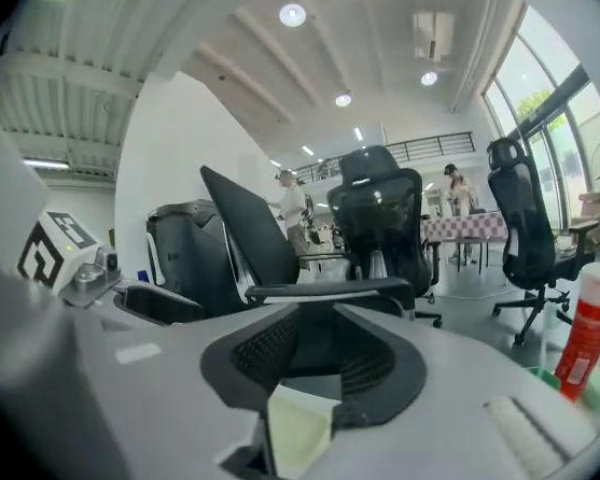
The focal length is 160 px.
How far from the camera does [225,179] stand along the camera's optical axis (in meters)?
0.449

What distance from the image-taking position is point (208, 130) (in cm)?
207.0

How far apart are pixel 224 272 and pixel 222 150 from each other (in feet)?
7.438

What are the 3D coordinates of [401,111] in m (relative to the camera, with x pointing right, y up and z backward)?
(3.464, 4.464, -3.966)

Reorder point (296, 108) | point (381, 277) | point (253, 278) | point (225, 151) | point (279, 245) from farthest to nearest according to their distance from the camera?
1. point (296, 108)
2. point (225, 151)
3. point (381, 277)
4. point (279, 245)
5. point (253, 278)

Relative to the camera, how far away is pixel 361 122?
4838 millimetres

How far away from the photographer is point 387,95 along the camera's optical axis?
392.3 cm

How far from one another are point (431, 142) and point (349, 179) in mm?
5752

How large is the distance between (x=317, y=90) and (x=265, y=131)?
9.489 feet

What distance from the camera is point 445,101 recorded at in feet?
9.755

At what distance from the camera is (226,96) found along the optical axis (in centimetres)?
426.7

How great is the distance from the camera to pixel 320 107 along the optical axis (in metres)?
5.161

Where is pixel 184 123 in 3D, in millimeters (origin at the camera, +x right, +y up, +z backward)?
(-1588, 1499, -1623)

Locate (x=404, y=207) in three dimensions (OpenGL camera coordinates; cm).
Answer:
(47.0, 14.3, -63.2)

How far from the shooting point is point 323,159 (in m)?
6.149

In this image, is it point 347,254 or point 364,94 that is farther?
point 364,94

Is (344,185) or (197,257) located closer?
(344,185)

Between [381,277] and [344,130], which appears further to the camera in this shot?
[344,130]

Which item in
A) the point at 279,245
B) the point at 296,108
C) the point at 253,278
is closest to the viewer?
the point at 253,278

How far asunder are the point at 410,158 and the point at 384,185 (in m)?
5.500

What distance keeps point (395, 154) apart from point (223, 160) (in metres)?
5.375

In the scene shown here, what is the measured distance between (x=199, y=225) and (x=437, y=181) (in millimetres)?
6307

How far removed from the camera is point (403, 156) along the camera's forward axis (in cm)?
443.2
